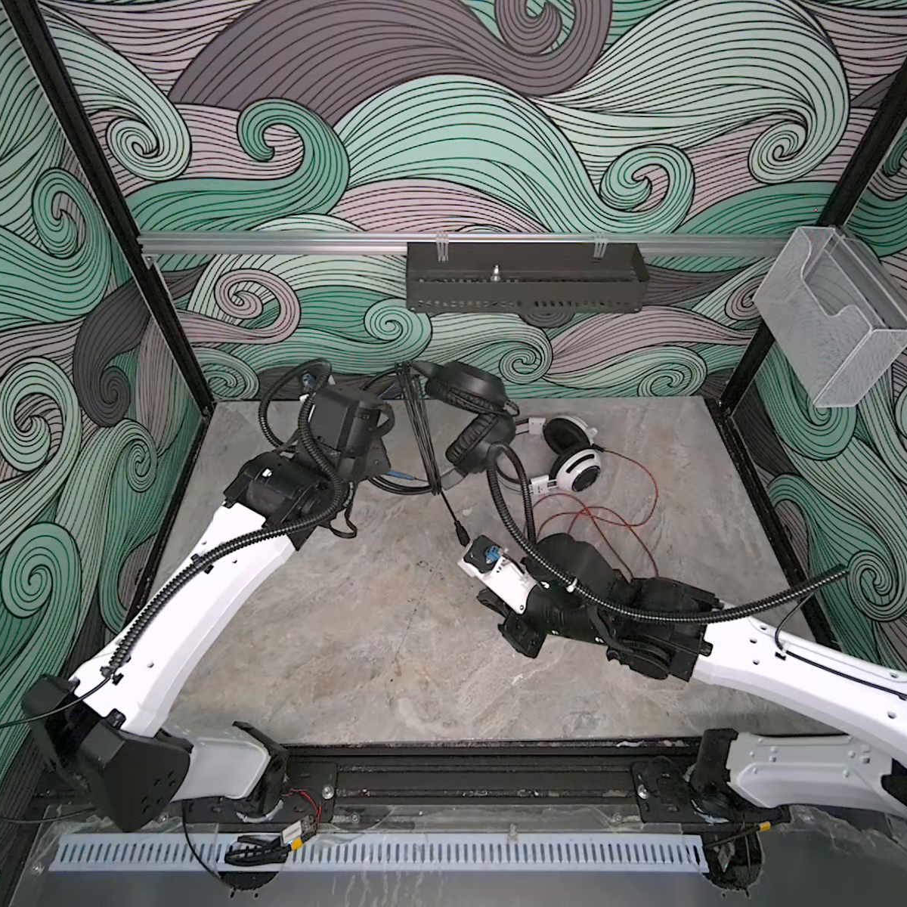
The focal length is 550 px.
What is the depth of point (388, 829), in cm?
72.3
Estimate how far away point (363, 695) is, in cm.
83.8
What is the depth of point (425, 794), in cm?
76.0
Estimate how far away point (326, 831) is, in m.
0.717
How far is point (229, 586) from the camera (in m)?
0.445
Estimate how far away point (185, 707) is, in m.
0.825
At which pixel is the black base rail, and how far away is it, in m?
(669, 773), 0.762 m
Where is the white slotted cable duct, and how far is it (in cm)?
(131, 856), 70.2 cm
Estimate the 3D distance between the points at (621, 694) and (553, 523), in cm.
31.5
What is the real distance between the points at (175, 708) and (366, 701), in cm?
28.4
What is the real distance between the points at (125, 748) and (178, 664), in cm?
6.3
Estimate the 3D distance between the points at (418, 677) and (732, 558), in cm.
60.3
